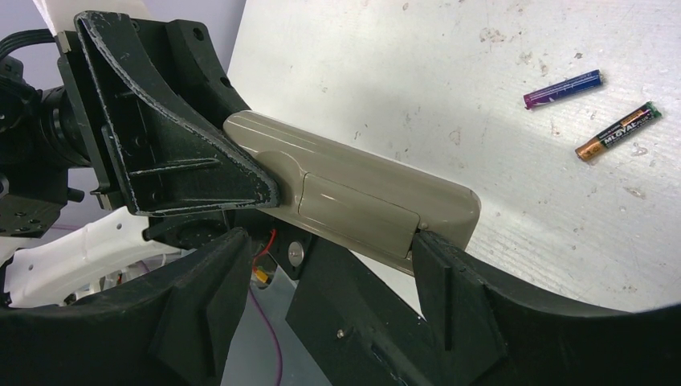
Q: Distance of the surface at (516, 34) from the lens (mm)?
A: 252 mm
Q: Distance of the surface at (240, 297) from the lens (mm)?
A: 136 mm
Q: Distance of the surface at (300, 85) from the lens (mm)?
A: 451 mm
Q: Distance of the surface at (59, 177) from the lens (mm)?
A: 258 mm
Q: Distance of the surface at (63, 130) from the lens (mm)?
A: 202 mm
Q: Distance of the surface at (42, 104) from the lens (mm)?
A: 213 mm
